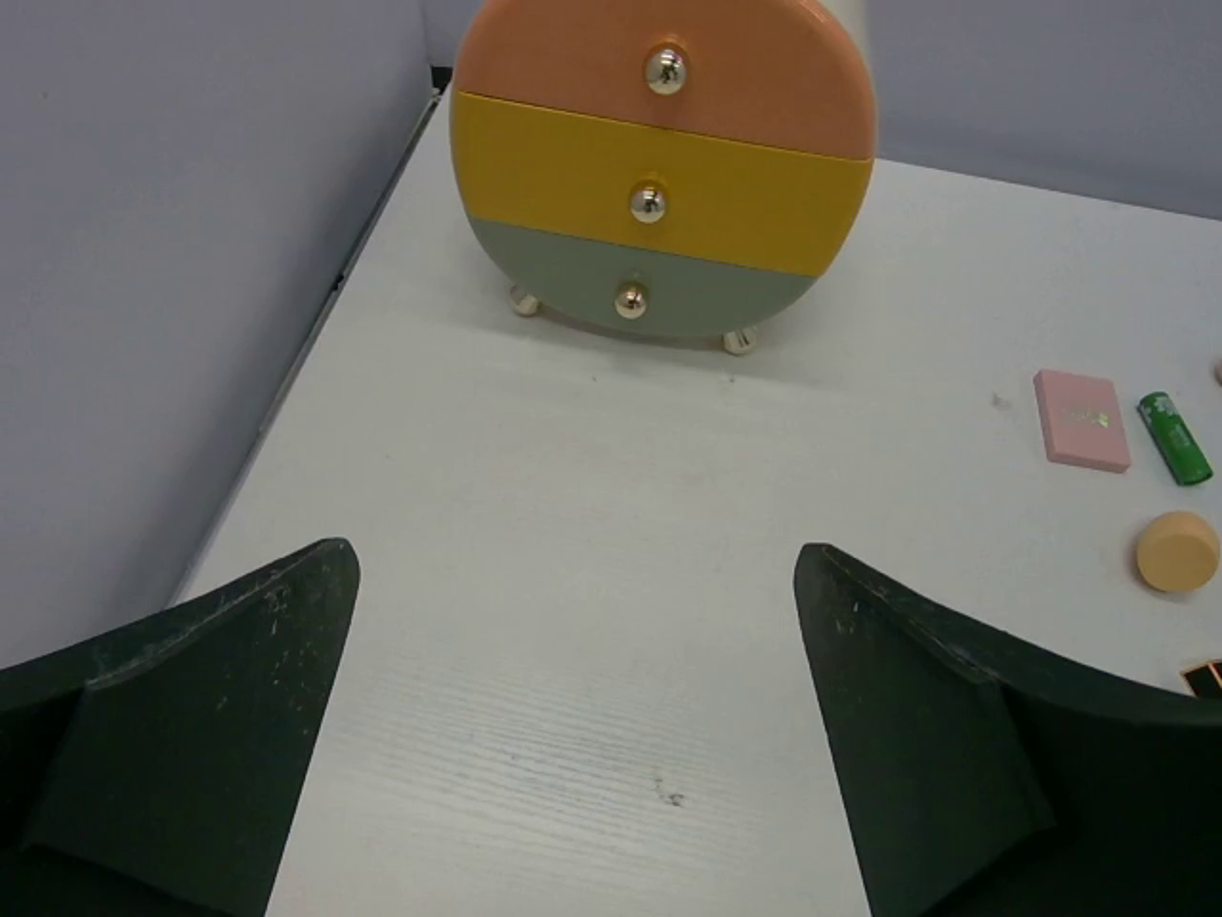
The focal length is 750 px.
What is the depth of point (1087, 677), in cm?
8.1
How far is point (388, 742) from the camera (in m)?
0.38
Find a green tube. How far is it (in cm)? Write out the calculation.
Position in the image: (1186, 459)
Edge pixels: (1150, 394), (1196, 482)
Span in the image = sqrt((1196 - 1150)**2 + (482 - 394)**2) = 99 px
Real span ~ 6.7 cm
Distance = focal length * real span / span in the image = 750 * 6.7 / 99 = 50.8 cm
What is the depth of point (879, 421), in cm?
50.7
